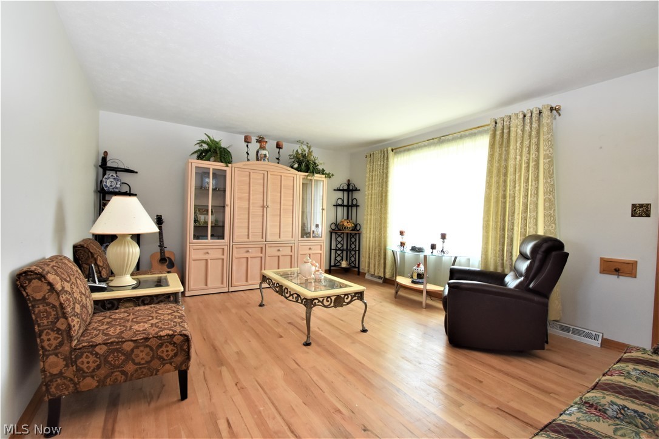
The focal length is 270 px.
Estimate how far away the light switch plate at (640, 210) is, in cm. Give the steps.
Edges: (630, 210), (650, 210)
Physical size ≈ 17.1 cm
Size in pixels = 650 - 630 = 20 px
Depth = focal length * physical size / size in pixels = 270 * 17.1 / 20 = 230.8 cm
